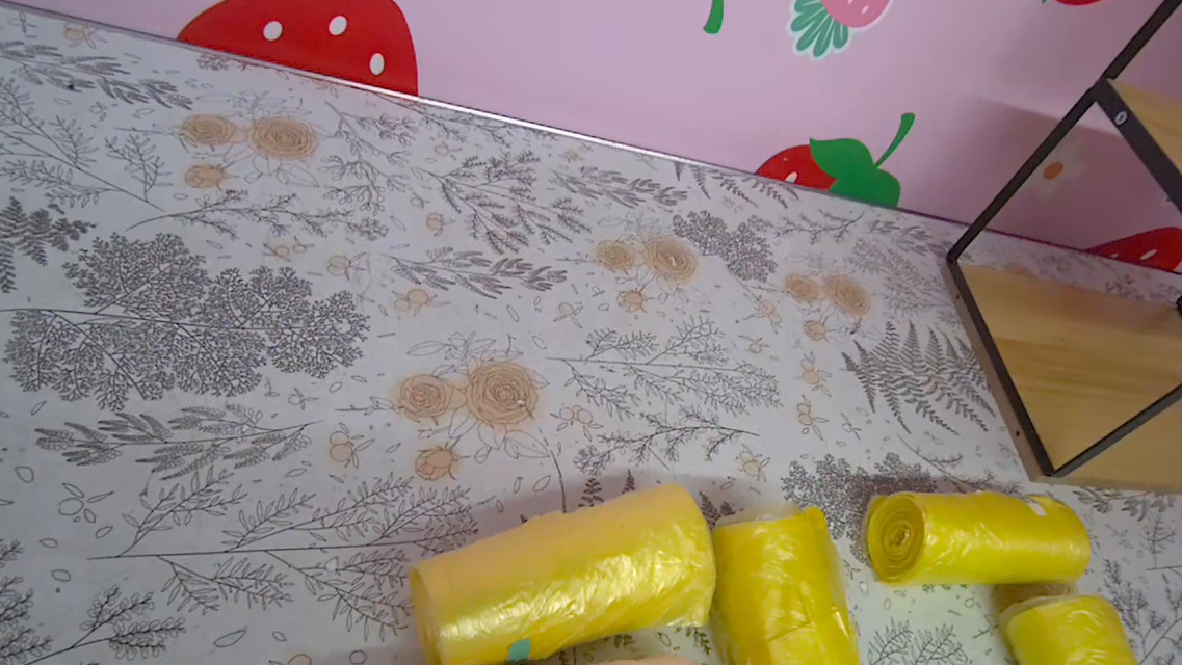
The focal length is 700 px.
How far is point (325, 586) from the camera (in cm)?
30.7
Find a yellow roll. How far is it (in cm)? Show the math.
Location: (580, 577)
Edge pixels: (415, 612), (711, 548)
Size in the image = sqrt((711 - 415)^2 + (612 - 548)^2) = 303 px
Physical size: about 13.0 cm
Depth = focal length * physical size / size in the image = 700 * 13.0 / 303 = 30.0 cm
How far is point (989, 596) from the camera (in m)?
0.417
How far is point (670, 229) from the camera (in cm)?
50.5
